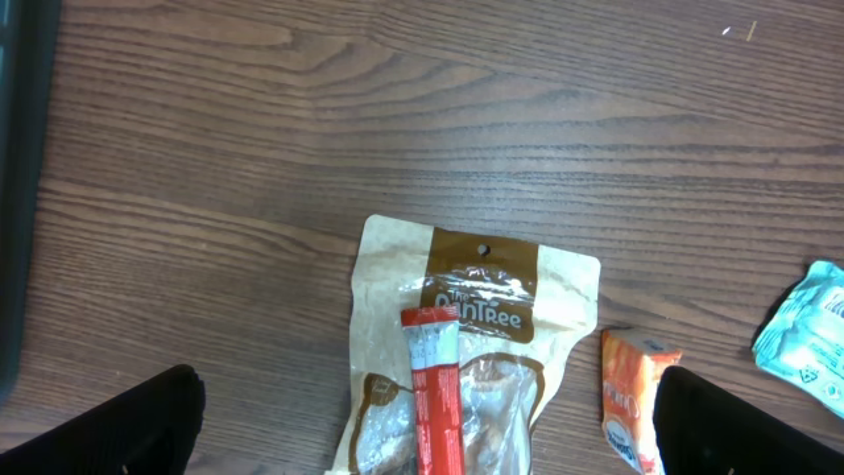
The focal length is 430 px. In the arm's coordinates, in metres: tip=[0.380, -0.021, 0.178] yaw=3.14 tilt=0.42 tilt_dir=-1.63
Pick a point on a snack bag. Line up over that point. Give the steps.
Snack bag: at (517, 285)
Spot straight below the gripper: (415, 285)
Error right in the image ≈ 0.063 m
Error up in the image ≈ 0.000 m
Image right, in the arm's axes = (cos(yaw), sin(yaw)) = (cos(3.14), sin(3.14)) = (-1.000, 0.002)
Image up, in the arm's axes = (-sin(yaw), cos(yaw)) = (-0.002, -1.000)
Move = error right × image right + error up × image up = 0.063 × (-1.000, 0.002) + 0.000 × (-0.002, -1.000) = (-0.063, 0.000) m
Goal = tip + move = (0.380, -0.021) + (-0.063, 0.000) = (0.317, -0.021) m
Length of the move = √((-0.063)² + 0.000²) = 0.063 m
Lined up before the move (within 0.02 m)? 0.063 ≥ 0.02, so no
